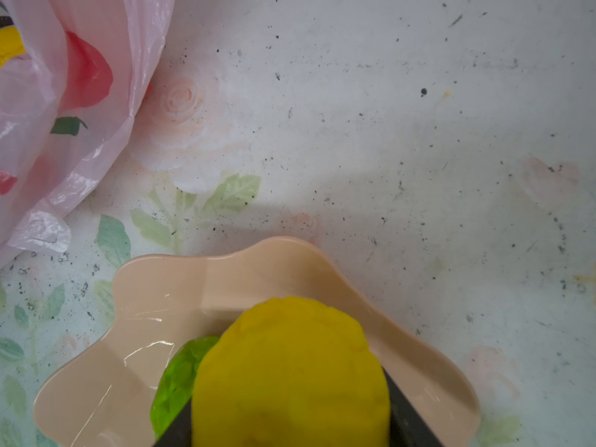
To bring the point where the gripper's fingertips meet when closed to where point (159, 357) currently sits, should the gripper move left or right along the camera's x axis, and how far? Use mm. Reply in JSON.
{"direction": "left", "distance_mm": 95}

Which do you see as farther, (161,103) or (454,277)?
(161,103)

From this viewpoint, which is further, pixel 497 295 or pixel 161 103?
pixel 161 103

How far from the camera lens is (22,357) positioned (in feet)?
0.750

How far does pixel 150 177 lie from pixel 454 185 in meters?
0.243

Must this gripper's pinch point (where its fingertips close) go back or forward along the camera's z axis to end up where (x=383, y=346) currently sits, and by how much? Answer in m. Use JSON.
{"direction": "forward", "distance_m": 0.044}

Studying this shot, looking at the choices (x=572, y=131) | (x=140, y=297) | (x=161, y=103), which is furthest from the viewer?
(x=161, y=103)

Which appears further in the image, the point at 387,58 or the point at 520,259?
the point at 387,58

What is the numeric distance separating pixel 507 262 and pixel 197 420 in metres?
0.201

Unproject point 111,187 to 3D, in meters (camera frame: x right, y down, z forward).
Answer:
(-0.167, -0.030, 0.226)

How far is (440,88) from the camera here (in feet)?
0.611

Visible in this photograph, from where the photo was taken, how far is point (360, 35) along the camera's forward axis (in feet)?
0.653

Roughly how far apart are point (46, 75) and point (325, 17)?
0.187 metres

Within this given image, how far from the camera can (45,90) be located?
0.143m

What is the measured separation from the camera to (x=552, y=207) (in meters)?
0.168

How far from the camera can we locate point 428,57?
18.9 cm

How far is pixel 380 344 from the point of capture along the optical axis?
0.448 ft

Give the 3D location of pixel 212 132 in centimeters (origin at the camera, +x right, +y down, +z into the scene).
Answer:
(-7.1, -7.0, 21.3)

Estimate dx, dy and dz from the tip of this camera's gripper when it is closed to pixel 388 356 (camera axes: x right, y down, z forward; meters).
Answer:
(0.051, 0.014, 0.044)

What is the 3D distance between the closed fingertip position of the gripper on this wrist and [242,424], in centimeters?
3.4

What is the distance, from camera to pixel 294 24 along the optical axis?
0.209m

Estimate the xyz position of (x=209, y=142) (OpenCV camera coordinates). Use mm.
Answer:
(-75, -63, 213)

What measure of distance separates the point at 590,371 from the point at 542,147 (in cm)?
13.9

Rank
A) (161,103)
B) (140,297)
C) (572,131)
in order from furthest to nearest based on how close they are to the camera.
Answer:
(161,103), (572,131), (140,297)

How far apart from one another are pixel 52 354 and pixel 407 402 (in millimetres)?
306

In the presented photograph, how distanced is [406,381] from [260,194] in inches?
5.98

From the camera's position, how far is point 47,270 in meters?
0.230
